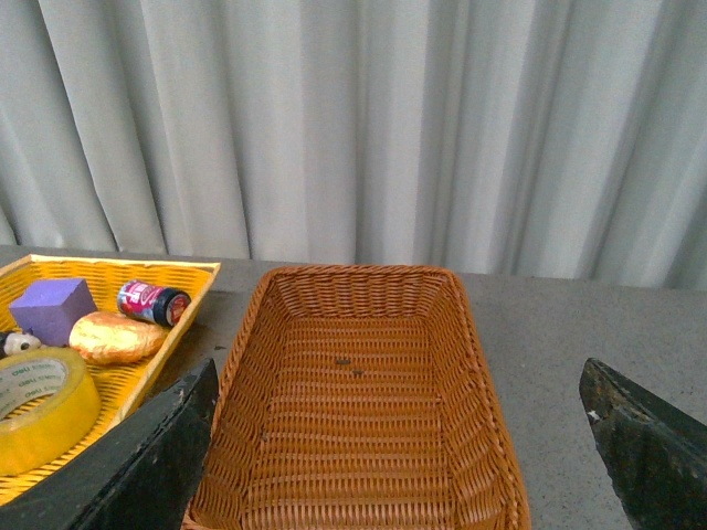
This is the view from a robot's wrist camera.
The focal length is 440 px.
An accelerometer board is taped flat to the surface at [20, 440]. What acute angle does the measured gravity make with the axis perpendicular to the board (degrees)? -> 82
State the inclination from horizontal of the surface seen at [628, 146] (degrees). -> 89
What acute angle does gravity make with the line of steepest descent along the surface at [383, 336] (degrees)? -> 89
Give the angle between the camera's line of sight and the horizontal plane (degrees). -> 28
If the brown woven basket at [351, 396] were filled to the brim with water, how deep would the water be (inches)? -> 2.3
